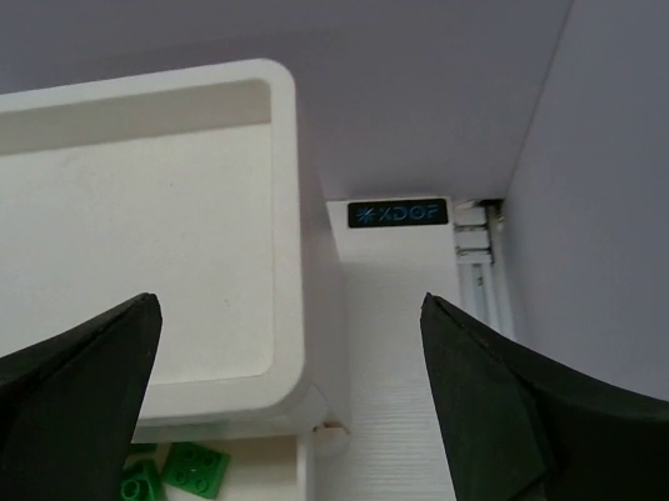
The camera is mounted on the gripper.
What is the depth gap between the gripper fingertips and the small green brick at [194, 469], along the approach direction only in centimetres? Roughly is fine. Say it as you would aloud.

two centimetres

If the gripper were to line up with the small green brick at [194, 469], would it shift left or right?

left

